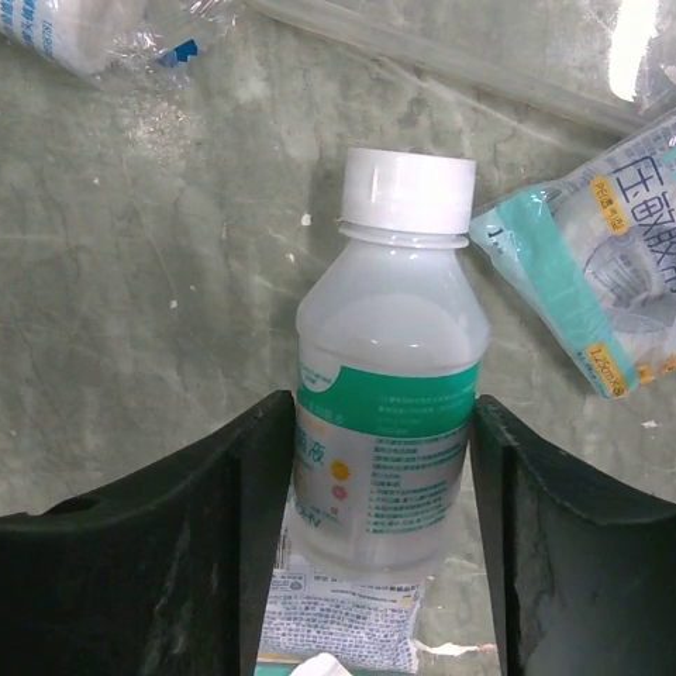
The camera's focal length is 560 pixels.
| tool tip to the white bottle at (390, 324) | 1.6 inches |
